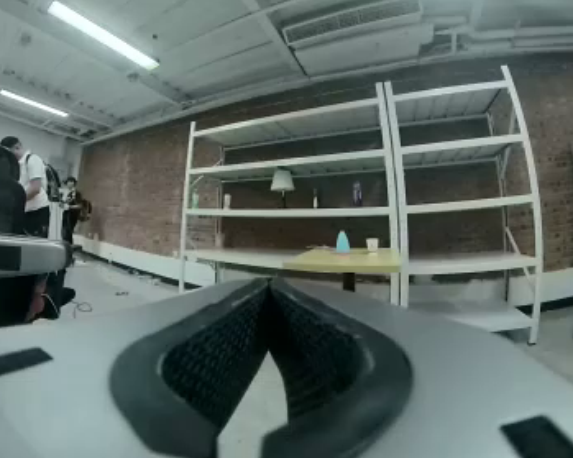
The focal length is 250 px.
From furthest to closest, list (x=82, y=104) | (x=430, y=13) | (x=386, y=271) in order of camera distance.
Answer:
(x=82, y=104) > (x=430, y=13) > (x=386, y=271)

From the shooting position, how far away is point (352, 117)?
197.9 centimetres

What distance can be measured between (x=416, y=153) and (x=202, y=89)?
3.058 metres

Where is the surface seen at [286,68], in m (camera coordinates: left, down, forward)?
(-0.019, -1.966, 2.631)

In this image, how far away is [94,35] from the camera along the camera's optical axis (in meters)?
1.321

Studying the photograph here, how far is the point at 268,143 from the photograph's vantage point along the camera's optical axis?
106.96 inches

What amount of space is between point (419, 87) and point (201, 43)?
2.420 meters

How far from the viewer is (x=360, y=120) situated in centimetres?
205.6

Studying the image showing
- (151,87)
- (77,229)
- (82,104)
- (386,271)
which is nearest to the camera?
(386,271)

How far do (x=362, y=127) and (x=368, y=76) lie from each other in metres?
0.647

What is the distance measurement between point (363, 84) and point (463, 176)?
54.17 inches

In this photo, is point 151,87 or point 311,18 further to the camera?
point 151,87

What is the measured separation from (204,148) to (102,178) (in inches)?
109.61

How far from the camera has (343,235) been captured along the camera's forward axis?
1.553 meters

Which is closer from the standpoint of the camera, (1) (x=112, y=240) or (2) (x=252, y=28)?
(2) (x=252, y=28)

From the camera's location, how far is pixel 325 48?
188.5 centimetres

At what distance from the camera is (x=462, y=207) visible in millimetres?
1477

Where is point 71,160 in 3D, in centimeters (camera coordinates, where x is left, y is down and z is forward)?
(505.3, -130.7, 451.6)

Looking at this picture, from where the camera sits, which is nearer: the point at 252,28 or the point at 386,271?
the point at 386,271

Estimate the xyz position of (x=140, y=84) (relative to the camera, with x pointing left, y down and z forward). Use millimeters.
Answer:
(1968, -1820, 2588)

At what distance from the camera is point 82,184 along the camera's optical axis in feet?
14.953

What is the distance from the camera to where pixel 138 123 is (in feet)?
11.961

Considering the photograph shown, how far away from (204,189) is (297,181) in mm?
1299
